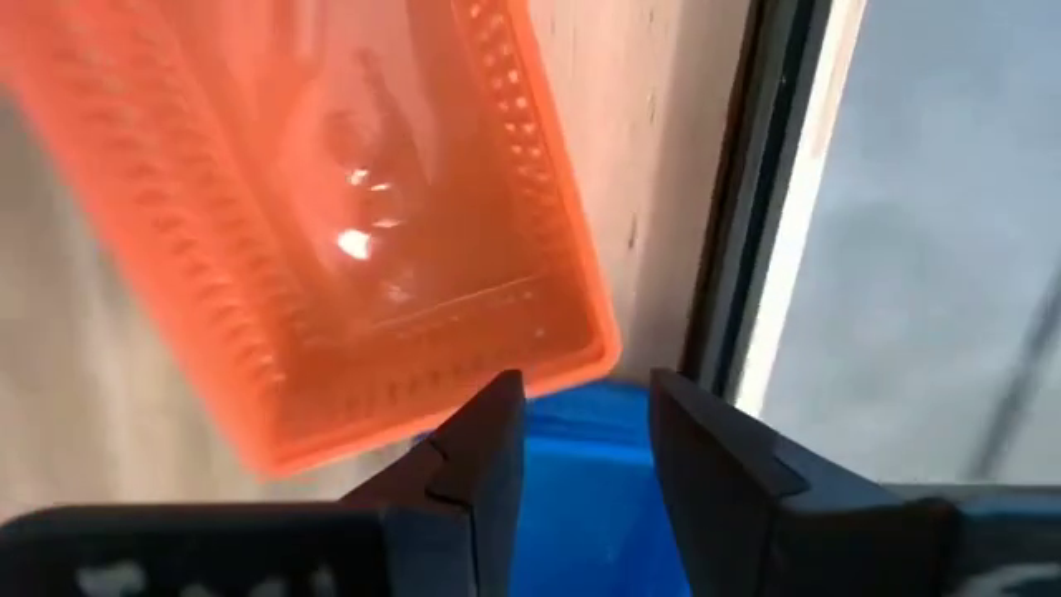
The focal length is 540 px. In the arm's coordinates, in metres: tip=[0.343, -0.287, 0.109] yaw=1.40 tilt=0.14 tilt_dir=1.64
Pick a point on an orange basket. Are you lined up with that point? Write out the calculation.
Orange basket: at (334, 218)
Where the gripper would land: (527, 258)
Gap right in the image: about -0.073 m
Gap up in the image: about 0.018 m
Image right, in the arm's axes = (cos(yaw), sin(yaw)) = (cos(1.40), sin(1.40)) = (0.170, 0.985)
Image up, in the arm's axes = (-sin(yaw), cos(yaw)) = (-0.985, 0.170)
Move = gap right * image right + gap up * image up = -0.073 * (0.170, 0.985) + 0.018 * (-0.985, 0.170) = (-0.030, -0.069) m
Goal = tip + move = (0.343, -0.287) + (-0.030, -0.069) = (0.313, -0.356) m
Distance to move = sqrt((-0.030)^2 + (-0.069)^2) = 0.075 m
Lined up (within 0.02 m)? 0.075 >= 0.02, so no
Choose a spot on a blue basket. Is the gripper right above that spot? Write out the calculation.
Blue basket: at (581, 483)
Where the gripper would land: (527, 258)
Gap right in the image: about 0.026 m
Gap up in the image: about -0.114 m
Image right, in the arm's axes = (cos(yaw), sin(yaw)) = (cos(1.40), sin(1.40)) = (0.170, 0.985)
Image up, in the arm's axes = (-sin(yaw), cos(yaw)) = (-0.985, 0.170)
Move = gap right * image right + gap up * image up = 0.026 * (0.170, 0.985) + (-0.114) * (-0.985, 0.170) = (0.117, 0.006) m
Goal = tip + move = (0.343, -0.287) + (0.117, 0.006) = (0.460, -0.281) m
Distance to move = sqrt(0.117^2 + 0.006^2) = 0.117 m
Lined up (within 0.02 m)? 0.117 >= 0.02, so no
